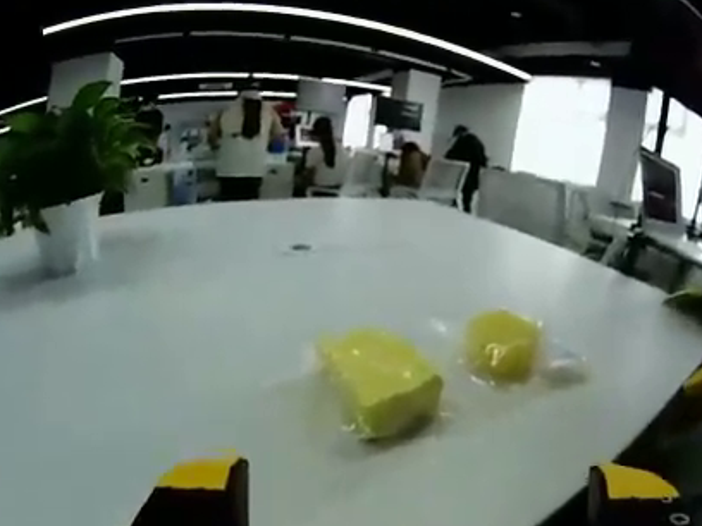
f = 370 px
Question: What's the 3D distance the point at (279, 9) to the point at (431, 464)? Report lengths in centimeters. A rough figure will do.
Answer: Roughly 433 cm.

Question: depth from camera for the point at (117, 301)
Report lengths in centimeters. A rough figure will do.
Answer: About 43 cm.

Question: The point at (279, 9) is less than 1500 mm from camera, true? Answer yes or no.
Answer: no

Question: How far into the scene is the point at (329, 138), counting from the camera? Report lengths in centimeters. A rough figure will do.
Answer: I'd say 293 cm.

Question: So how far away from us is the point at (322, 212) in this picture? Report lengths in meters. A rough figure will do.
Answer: Depth: 1.04 m.

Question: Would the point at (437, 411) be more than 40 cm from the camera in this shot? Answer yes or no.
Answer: no

